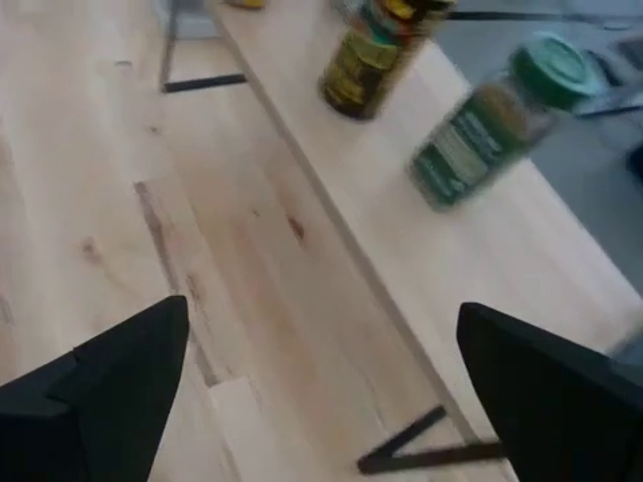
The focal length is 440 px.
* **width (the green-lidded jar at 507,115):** 4.5 cm
